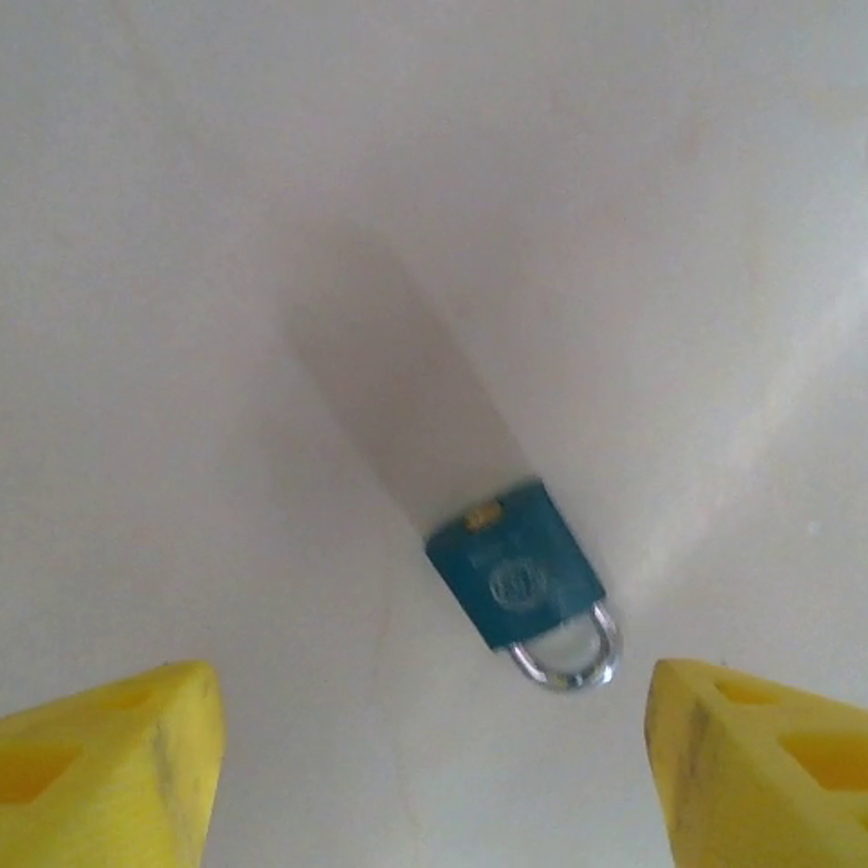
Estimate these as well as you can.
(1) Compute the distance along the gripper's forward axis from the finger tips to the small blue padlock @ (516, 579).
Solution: 3.3 cm.
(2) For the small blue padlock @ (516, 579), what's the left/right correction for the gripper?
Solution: Roughly 1.5 cm to the right.
